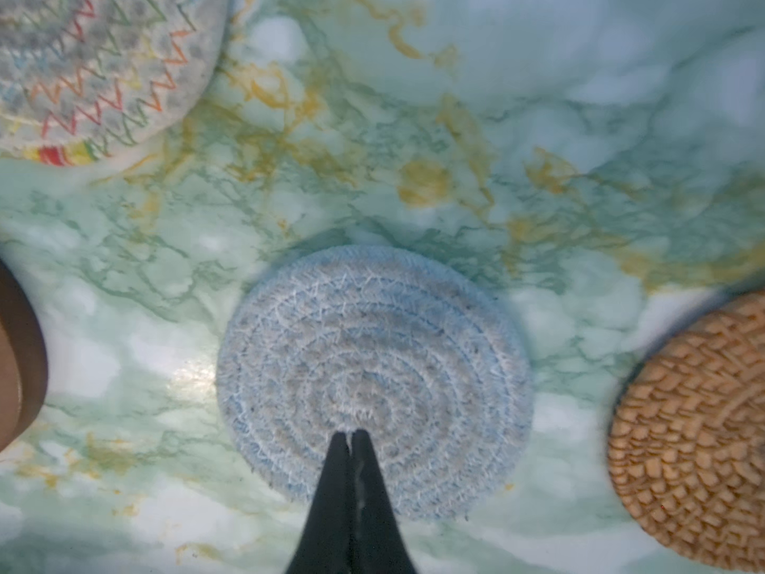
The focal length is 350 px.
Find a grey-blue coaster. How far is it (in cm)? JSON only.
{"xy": [368, 342], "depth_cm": 11.1}
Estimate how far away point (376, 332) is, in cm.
11.0
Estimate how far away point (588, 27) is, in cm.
9.0
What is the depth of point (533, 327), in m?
0.11
